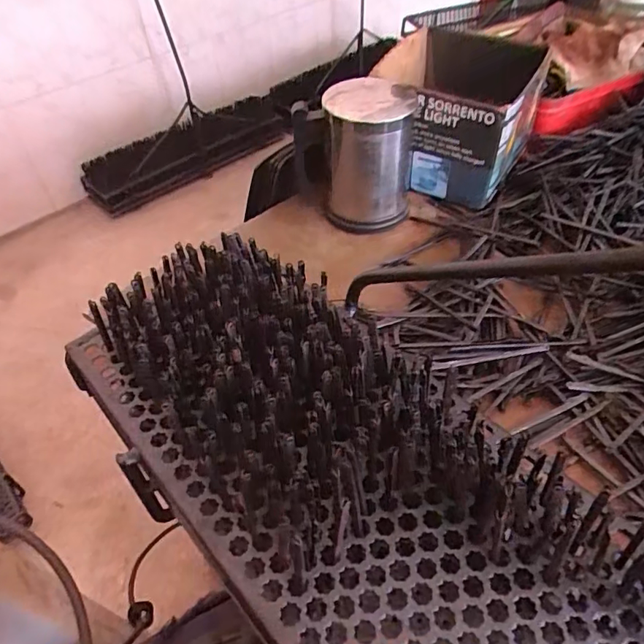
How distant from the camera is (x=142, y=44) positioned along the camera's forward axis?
4.648 feet

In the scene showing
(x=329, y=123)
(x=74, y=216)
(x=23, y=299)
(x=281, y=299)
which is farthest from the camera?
(x=74, y=216)

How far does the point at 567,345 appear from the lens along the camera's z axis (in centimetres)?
37.9

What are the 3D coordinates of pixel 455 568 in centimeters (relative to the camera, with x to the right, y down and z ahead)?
(5.5, 10.1, 21.5)

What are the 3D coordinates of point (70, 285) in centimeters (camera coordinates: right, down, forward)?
(-64.2, -9.4, 133.8)

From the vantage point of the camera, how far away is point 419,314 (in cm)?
41.1

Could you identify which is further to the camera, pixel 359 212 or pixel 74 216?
pixel 74 216

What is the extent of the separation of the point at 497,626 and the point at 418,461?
0.072 meters

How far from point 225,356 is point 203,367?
0.039 feet

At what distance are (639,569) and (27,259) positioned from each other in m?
1.434

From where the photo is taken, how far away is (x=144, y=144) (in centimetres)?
152.5

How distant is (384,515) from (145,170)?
5.204ft

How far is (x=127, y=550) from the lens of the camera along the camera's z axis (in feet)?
2.829

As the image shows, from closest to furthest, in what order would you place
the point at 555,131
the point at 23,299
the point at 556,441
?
the point at 556,441, the point at 555,131, the point at 23,299

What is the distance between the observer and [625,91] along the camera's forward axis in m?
0.568

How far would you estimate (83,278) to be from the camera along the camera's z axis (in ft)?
4.410

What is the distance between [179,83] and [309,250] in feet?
3.913

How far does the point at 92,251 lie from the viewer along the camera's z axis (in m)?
1.375

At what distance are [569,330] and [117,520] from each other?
2.711 feet

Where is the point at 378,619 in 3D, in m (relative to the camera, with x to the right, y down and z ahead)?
(0.022, 0.116, 0.204)

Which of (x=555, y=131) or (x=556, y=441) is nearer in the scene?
(x=556, y=441)

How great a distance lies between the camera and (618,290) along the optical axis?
42.1cm
